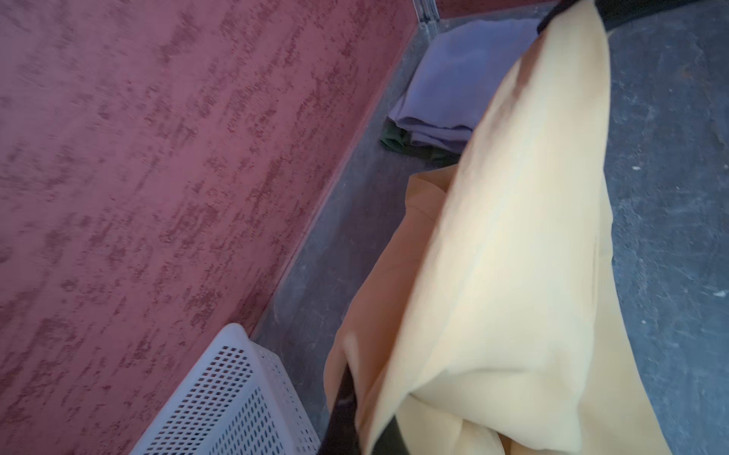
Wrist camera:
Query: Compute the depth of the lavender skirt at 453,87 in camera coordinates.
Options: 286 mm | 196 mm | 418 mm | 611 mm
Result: 418 mm
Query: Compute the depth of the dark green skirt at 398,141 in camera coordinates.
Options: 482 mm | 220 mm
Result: 482 mm
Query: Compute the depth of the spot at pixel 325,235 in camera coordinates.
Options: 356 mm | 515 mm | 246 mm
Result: 515 mm
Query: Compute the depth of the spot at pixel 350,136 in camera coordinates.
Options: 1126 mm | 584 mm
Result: 584 mm
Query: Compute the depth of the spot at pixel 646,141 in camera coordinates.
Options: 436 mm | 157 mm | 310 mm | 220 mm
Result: 310 mm
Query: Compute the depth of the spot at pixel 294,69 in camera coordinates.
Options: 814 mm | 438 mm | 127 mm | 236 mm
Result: 438 mm
